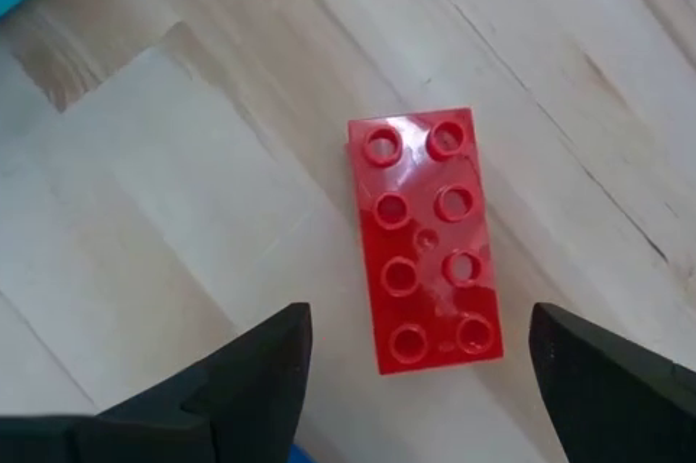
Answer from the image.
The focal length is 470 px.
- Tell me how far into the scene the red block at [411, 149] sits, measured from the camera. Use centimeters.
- 11.3 cm
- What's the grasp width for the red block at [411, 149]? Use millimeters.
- 30 mm
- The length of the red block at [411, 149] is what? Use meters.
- 0.061 m
